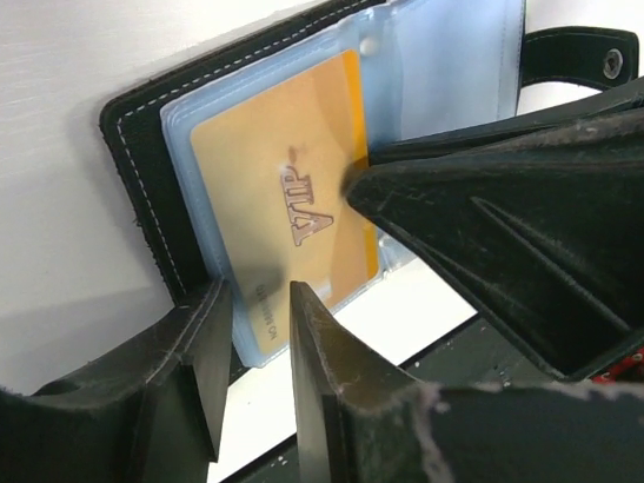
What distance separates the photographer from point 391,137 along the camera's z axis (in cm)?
16.7

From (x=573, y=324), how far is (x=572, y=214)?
31 millimetres

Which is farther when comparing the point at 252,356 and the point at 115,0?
the point at 252,356

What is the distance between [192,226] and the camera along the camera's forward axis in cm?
13.4

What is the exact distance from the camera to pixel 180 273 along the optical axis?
0.137 m

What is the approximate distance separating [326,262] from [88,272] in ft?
0.246

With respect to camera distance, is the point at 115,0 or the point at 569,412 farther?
the point at 115,0

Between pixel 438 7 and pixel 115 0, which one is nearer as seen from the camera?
pixel 115 0

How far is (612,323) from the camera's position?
13.7 cm

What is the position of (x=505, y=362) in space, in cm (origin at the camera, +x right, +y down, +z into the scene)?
(11.5, 7.6, 33.5)

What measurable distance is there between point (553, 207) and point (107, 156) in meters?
0.109

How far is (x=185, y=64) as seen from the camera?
0.118m

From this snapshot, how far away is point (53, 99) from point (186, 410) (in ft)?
0.228

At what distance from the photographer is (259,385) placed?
190 mm

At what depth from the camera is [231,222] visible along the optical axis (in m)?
0.138

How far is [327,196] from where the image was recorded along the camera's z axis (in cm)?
15.7

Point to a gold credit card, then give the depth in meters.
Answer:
(274, 191), 0.143 meters

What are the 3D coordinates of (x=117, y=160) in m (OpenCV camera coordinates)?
(-0.047, -0.019, 0.113)
